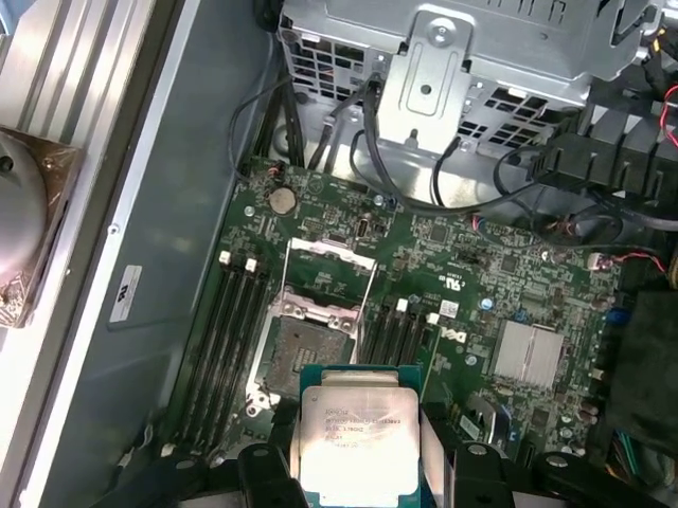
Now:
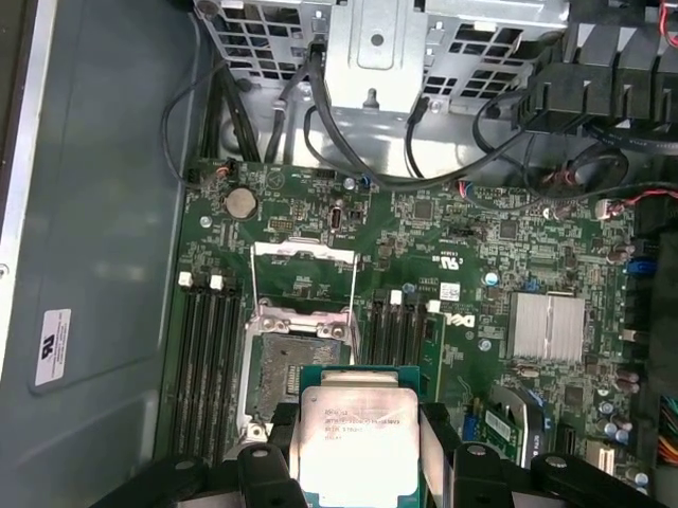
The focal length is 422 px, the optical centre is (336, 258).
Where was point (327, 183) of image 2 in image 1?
[359, 196]
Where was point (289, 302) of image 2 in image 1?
[309, 293]
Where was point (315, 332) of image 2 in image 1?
[326, 323]
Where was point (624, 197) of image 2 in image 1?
[614, 254]
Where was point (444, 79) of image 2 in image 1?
[476, 125]
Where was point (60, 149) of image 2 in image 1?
[165, 141]
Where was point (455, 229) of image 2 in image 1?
[463, 255]
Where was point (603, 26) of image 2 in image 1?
[615, 111]
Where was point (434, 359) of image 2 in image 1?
[425, 364]
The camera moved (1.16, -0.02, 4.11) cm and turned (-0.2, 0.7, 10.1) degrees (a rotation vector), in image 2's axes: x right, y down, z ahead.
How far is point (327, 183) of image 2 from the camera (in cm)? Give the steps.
Match in image 1: (359, 196)
Lens distortion: small
Without the rotation = (359, 196) rotated by (0.2, -0.7, -10.1) degrees = (343, 192)
Parallax in x = 343 − 327 = 16 px
Pixels from centre = 343 − 336 = 7 px
Depth = (focal length × move right − pixels from centre × move ahead) ÷ parallax = (422 × 1.16 − 7 × 4.11) ÷ 16 = (489.52 − 28.77) ÷ 16 = 460.75 ÷ 16 = 28.8 cm
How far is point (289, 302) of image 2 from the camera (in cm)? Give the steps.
Match in image 1: (309, 293)
Lens distortion: small
Without the rotation = (309, 293) rotated by (0.2, -0.7, -10.1) degrees = (310, 296)
Parallax in x = 310 − 289 = 21 px
Pixels from centre = 310 − 336 = -26 px
Depth = (focal length × move right − pixels from centre × move ahead) ÷ parallax = (422 × 1.16 − (-26) × 4.11) ÷ 21 = (489.52 − (-106.86)) ÷ 21 = 596.38 ÷ 21 = 28.4 cm
